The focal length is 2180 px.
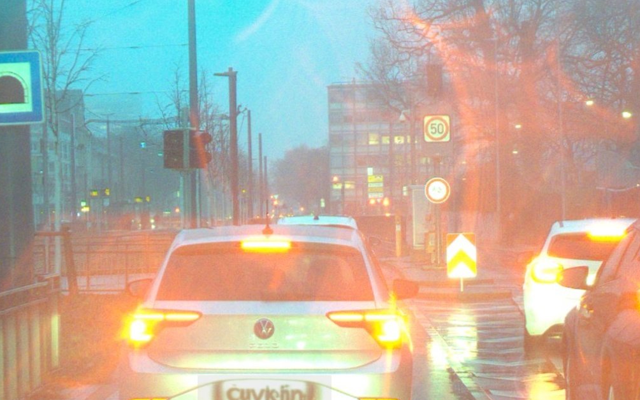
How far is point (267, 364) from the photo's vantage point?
1202 cm

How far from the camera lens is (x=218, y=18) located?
18.0m

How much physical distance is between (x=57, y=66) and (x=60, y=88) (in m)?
0.18

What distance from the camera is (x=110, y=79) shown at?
1794 cm

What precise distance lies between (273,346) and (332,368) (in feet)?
1.15

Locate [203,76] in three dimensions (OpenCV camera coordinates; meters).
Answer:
(-0.95, -1.01, 17.92)

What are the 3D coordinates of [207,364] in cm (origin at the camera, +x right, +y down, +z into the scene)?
(-62, 90, 1201)

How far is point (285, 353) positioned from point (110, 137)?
629cm

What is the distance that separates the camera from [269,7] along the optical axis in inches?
710

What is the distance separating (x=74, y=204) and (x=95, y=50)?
127 cm

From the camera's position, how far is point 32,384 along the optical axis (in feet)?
53.2

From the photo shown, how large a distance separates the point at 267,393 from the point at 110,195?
631 cm

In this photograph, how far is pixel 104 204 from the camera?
17979 millimetres

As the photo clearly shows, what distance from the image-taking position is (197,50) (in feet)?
59.0

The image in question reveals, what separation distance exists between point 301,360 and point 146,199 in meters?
6.18

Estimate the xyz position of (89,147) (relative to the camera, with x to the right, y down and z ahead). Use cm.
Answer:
(-189, -43, 1796)

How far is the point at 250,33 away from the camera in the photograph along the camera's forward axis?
17982mm

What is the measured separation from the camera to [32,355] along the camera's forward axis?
16151mm
